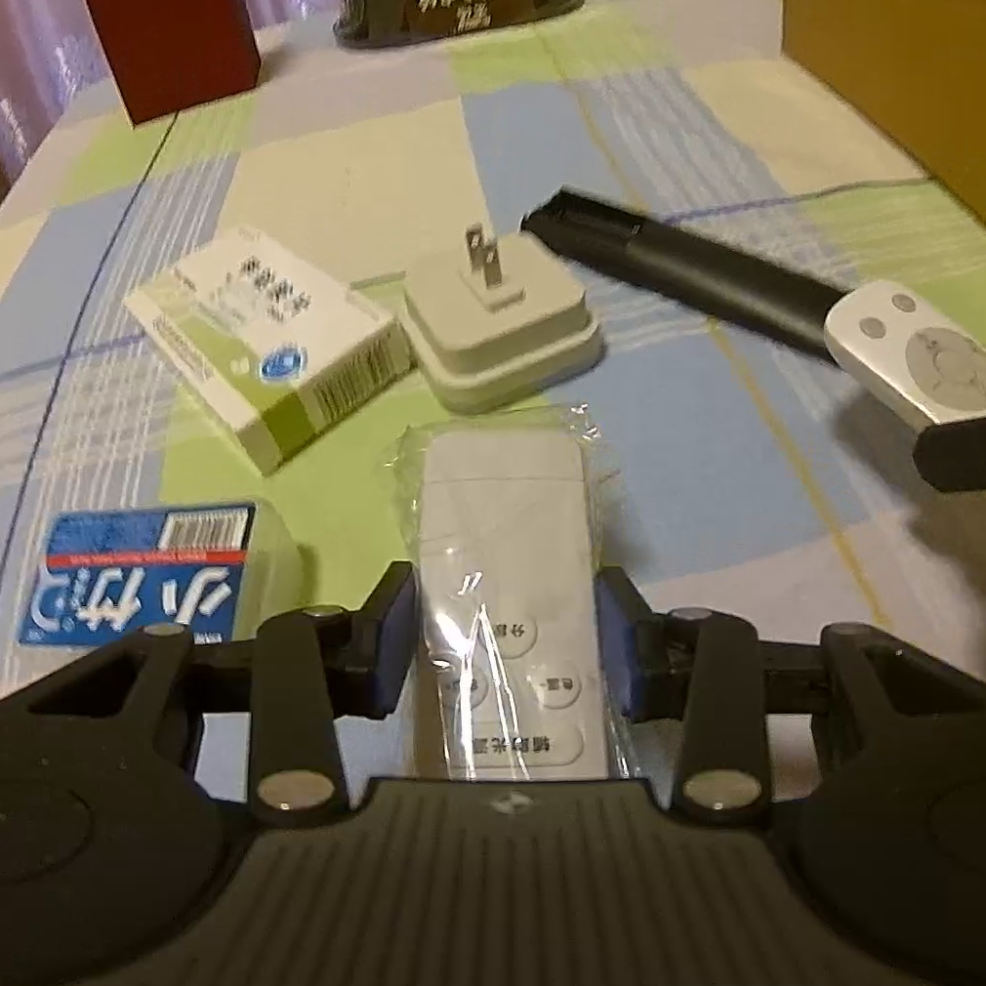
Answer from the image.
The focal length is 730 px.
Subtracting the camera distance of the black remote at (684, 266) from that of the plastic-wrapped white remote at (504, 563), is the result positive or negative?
Negative
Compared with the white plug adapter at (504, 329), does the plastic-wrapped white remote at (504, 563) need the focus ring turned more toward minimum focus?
Yes
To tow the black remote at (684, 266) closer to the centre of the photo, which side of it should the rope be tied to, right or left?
Left
